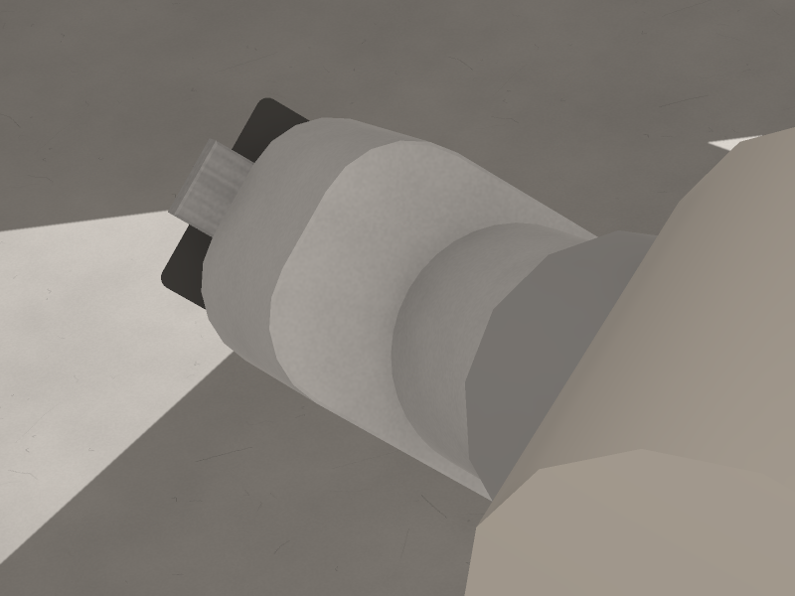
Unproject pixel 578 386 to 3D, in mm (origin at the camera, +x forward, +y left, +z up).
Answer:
(437, -25, -12)

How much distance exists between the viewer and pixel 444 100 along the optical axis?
1.020 meters

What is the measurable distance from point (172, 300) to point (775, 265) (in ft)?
1.731

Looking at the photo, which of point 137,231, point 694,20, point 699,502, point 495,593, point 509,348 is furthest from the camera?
point 694,20

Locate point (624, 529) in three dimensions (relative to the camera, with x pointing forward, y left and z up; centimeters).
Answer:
(41.5, -3.0, -3.1)

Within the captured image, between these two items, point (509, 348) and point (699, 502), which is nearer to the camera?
point (699, 502)

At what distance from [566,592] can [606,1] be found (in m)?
0.649

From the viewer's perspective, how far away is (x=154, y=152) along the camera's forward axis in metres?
1.015

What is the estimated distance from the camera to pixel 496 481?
0.501 m

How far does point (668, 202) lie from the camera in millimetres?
960

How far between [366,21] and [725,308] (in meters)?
0.648

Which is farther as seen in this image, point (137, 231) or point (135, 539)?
point (137, 231)

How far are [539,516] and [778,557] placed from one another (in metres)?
0.034

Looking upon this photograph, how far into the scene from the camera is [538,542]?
424 mm

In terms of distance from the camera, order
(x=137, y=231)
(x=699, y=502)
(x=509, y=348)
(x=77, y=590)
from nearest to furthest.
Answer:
(x=699, y=502), (x=509, y=348), (x=77, y=590), (x=137, y=231)

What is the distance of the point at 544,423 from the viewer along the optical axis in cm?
44.1

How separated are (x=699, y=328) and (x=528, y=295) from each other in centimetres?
7.9

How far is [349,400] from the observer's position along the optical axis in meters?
0.565

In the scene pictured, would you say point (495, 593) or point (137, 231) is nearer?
point (495, 593)

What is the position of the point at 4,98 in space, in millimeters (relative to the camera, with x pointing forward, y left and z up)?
(1052, 132, 67)

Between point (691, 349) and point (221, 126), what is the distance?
0.612 meters

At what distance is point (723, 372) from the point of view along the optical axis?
1.366 feet

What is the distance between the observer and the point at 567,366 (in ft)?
1.552
